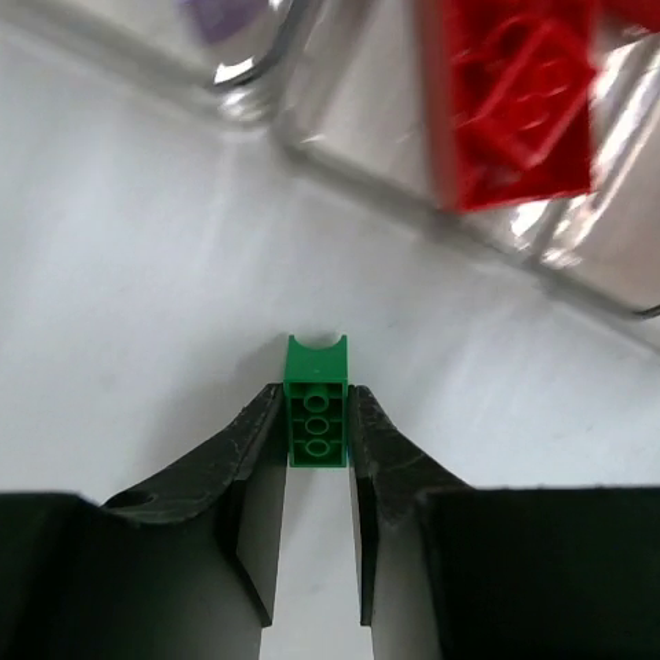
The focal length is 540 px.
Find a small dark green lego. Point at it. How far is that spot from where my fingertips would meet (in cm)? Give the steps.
Where the fingertips would meet: at (315, 396), depth ≈ 14.9 cm
Small dark green lego: at (315, 374), depth ≈ 13.8 cm
Ahead = object depth - fingertip depth = 13.8 - 14.9 = -1.1 cm
Right of the fingertips ≈ 0.0 cm
Down from the fingertips ≈ -0.7 cm
Total distance = √(ahead² + right² + down²) = √((-1.1)² + 0.0² + (-0.7)²) = 1.3 cm
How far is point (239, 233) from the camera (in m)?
0.142
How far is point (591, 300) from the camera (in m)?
0.155
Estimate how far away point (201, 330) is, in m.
0.148
